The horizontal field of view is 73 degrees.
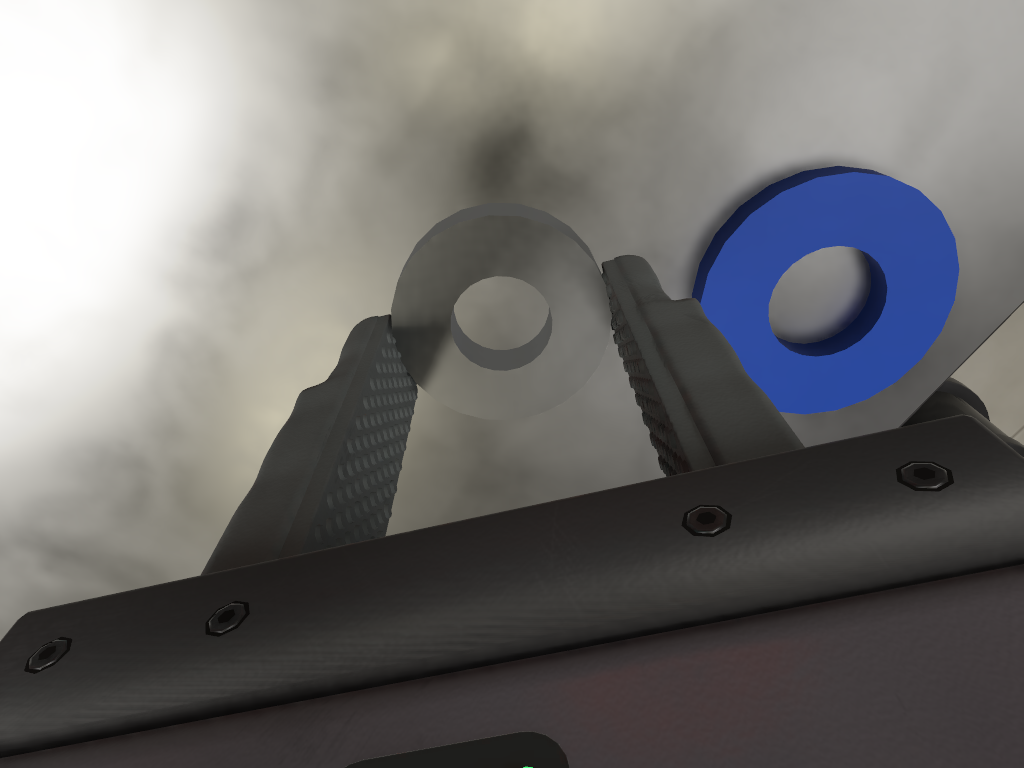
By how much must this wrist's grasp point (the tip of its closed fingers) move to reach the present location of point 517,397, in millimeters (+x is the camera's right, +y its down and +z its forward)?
(3, 18, 1)

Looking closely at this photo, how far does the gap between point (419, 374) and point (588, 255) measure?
53 millimetres

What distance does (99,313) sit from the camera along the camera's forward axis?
284 mm

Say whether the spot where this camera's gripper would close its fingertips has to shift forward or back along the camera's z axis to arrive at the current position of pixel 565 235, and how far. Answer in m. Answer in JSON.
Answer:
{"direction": "back", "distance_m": 0.019}

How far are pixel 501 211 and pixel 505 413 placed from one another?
0.177ft

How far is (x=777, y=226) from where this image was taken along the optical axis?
0.258m

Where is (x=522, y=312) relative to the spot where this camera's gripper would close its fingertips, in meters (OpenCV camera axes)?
(0.006, -0.015, 0.101)

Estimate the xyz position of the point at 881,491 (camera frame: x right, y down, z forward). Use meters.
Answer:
(0.035, 0.010, 0.065)

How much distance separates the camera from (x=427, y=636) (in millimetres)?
64

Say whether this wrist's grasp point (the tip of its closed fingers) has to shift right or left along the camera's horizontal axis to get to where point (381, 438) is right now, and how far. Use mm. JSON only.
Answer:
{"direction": "left", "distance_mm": 26}

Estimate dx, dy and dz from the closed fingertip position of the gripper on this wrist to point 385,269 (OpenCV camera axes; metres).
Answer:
(-0.049, -0.031, 0.092)

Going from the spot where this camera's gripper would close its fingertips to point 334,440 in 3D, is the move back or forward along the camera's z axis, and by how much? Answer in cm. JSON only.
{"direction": "back", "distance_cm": 5.8}

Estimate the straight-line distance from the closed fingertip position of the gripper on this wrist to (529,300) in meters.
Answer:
0.101

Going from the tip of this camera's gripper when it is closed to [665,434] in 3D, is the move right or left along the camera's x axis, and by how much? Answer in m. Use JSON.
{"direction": "right", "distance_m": 0.026}

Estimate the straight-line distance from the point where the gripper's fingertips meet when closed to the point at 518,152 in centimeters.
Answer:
10.1

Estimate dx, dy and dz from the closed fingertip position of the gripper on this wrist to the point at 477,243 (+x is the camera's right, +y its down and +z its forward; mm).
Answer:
(-7, -19, -19)

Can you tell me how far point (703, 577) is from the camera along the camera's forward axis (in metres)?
0.062

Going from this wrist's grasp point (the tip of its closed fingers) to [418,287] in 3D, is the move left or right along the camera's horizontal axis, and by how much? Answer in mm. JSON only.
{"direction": "left", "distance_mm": 21}

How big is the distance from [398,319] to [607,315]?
53mm

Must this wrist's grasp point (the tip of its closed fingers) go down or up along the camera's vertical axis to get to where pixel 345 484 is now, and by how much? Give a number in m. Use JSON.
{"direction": "down", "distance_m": 0.033}
